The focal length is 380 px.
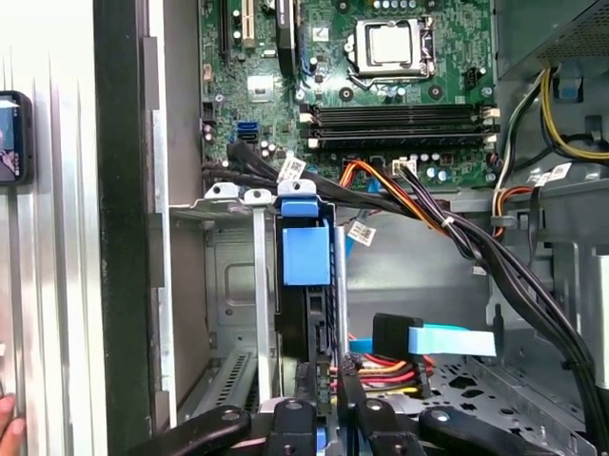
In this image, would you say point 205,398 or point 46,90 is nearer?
point 205,398

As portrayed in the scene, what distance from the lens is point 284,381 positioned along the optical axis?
17.3 cm

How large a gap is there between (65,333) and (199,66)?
25.8 cm

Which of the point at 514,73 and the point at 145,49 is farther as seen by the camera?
the point at 514,73

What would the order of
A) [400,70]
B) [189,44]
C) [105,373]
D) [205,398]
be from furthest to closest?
[400,70], [189,44], [205,398], [105,373]

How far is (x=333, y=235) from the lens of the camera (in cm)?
18.1

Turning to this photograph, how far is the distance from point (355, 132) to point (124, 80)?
191 millimetres

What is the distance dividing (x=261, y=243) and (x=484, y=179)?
0.742 ft

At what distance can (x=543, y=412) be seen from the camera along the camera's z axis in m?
0.214

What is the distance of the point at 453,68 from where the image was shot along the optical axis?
31.3 centimetres

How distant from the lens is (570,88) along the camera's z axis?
32.4 cm

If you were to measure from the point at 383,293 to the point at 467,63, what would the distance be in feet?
0.680

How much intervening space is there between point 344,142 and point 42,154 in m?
0.263

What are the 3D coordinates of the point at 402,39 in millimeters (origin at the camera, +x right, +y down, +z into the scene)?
(81, -159, 308)

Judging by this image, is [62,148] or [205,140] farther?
[62,148]

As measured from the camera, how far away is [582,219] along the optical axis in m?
0.220

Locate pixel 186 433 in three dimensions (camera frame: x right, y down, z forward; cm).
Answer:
(-3.1, 5.2, 9.7)

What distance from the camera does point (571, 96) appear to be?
324mm

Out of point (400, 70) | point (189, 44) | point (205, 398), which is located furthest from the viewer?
point (400, 70)

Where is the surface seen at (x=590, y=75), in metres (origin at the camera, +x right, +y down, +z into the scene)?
(0.246, -0.135, 0.320)

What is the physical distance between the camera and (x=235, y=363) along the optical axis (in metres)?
0.287

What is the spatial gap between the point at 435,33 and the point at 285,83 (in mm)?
132

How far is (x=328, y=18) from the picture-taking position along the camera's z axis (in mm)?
312
